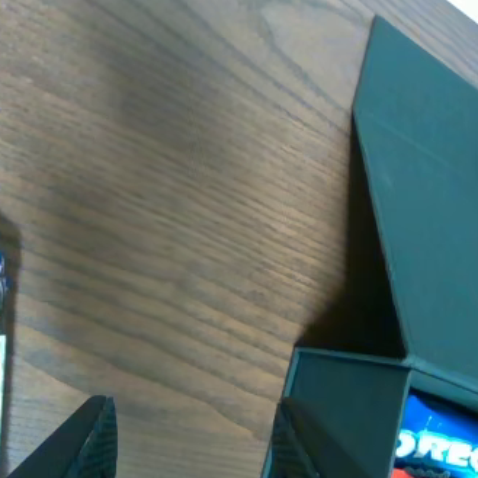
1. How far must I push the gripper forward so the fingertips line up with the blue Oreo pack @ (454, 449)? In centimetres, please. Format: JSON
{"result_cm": 11.9}
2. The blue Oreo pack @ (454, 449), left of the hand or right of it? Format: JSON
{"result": "right"}
